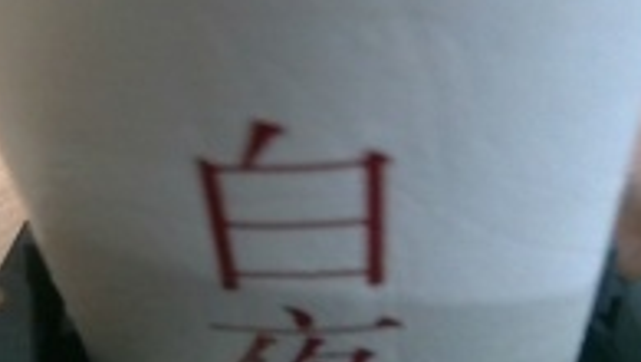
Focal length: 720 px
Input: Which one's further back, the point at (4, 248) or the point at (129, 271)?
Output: point at (4, 248)
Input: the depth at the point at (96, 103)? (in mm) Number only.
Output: 51
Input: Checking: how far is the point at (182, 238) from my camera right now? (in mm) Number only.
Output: 59
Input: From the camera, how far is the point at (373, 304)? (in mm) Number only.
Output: 65
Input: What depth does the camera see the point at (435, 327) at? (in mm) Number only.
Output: 67
